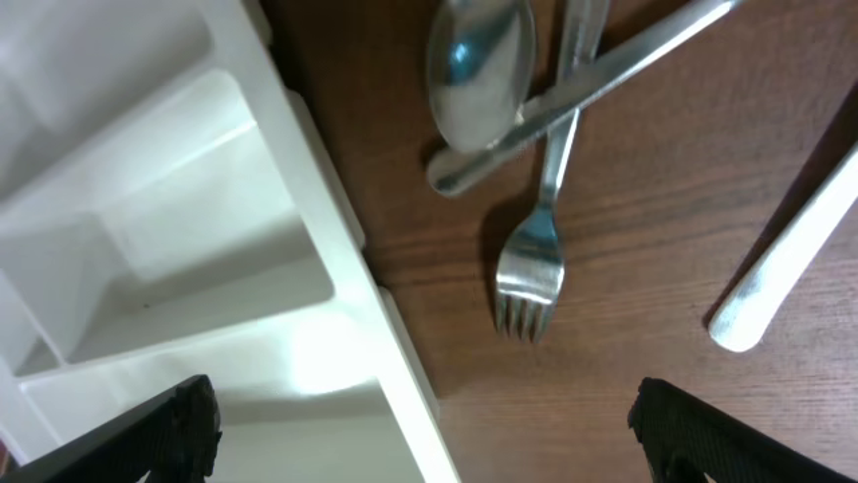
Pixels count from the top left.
**Please check if the fingers are aligned to the metal fork at (528,277) within 3.5 centimetres.**
Nope

**gripper cam: up or down to line up with the spoon at (480,55)?**
Up

**Is the spoon at (480,55) left or right of the gripper, and by how much in cm? No need to be exact.**
Right: 2 centimetres

**Depth estimate for the metal fork at (528,277), please. I need it in cm. No need to be exact.**
Approx. 19 centimetres

**how far forward must the claw go to be level with the spoon at (480,55)
I need it in cm. No need to be exact.**
Approx. 9 centimetres

